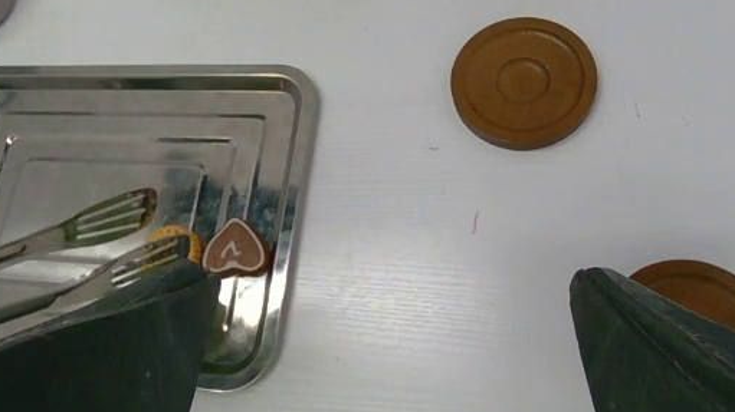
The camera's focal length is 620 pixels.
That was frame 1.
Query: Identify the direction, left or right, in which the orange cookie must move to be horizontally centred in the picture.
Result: right
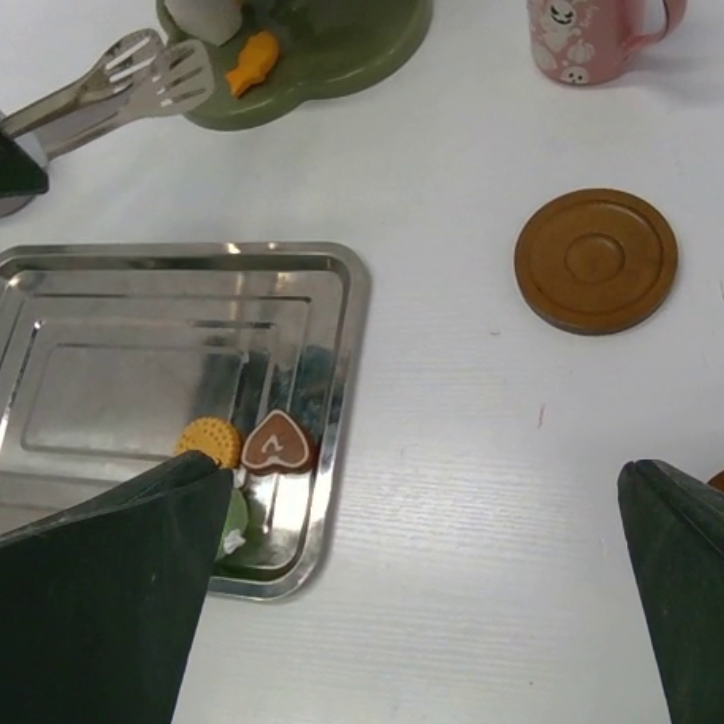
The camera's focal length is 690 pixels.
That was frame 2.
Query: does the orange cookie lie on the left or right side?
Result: left
